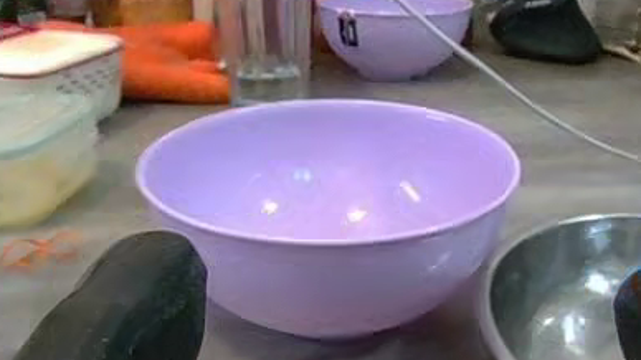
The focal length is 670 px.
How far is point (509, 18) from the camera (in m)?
0.663
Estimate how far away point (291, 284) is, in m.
0.213
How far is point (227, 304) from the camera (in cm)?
23.7
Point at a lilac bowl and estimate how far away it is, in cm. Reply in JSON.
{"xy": [337, 215], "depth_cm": 30.3}
